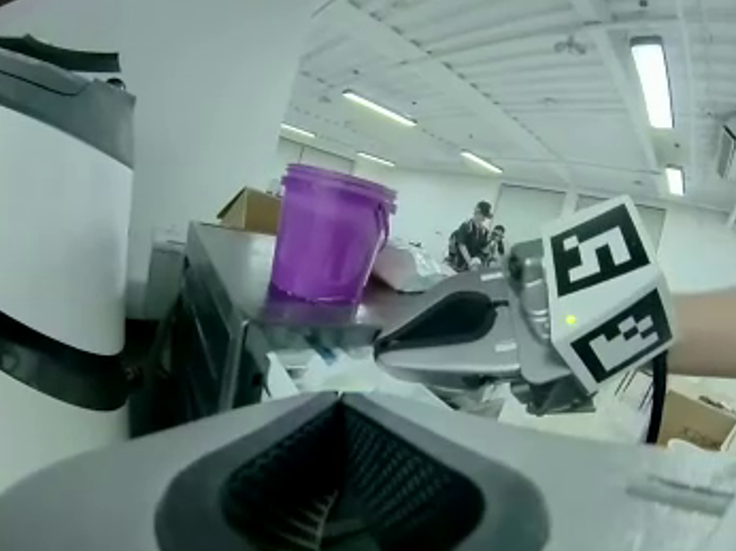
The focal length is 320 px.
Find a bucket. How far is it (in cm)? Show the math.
Pixel: (332, 237)
Endpoints: (278, 231), (386, 244)
Span in pixels = √((386 − 278)² + (244 − 231)²) = 109 px
Actual span ≈ 14.5 cm
Distance from the camera = focal length × actual span ÷ span in pixels = 320 × 14.5 ÷ 109 = 42.6 cm
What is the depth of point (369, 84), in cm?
377.7
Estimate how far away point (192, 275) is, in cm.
57.7
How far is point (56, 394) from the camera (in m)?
0.309
